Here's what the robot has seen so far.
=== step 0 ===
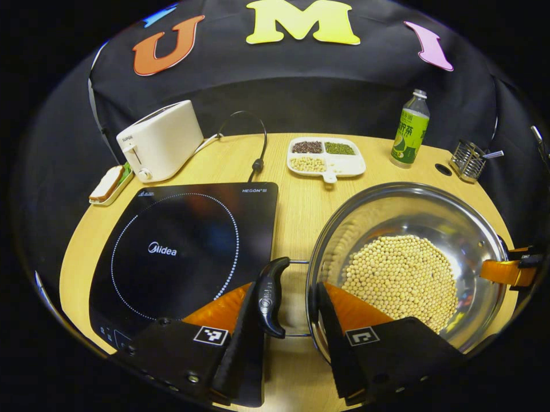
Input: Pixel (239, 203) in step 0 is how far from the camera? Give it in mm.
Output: 220mm.
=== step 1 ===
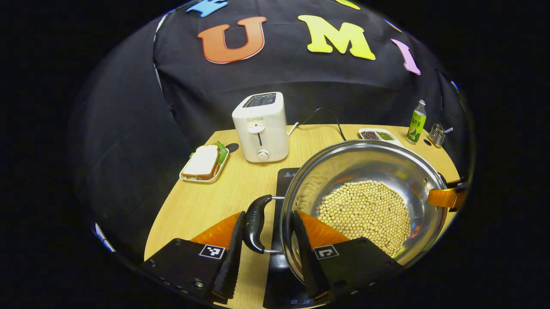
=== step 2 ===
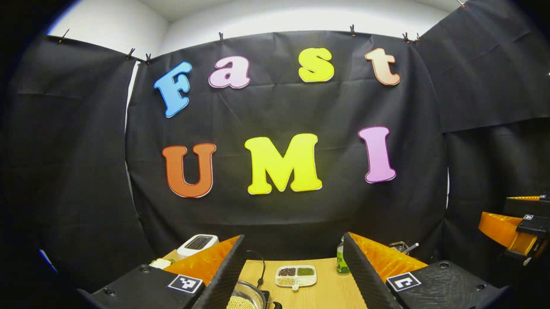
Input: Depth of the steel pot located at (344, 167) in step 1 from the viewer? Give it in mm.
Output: I'd estimate 200mm.
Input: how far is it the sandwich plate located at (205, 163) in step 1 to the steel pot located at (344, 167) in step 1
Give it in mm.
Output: Best guess: 300mm.
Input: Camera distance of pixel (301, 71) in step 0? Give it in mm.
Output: 376mm from the camera.
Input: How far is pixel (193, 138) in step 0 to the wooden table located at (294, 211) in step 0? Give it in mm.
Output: Roughly 350mm in a straight line.
